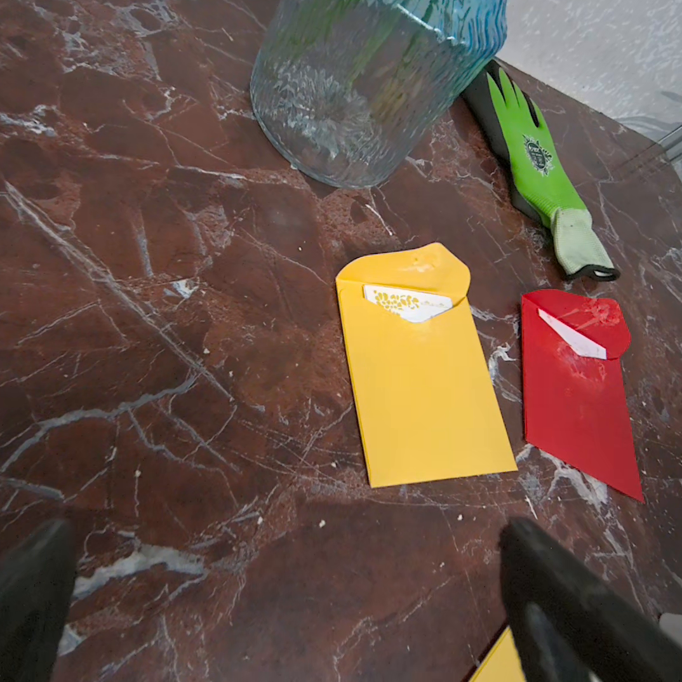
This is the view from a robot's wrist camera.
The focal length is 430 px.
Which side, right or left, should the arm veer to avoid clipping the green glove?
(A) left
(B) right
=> A
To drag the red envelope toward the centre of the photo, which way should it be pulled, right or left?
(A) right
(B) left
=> B
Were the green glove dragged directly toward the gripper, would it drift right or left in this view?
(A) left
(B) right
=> A
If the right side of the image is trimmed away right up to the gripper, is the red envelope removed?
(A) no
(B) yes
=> B
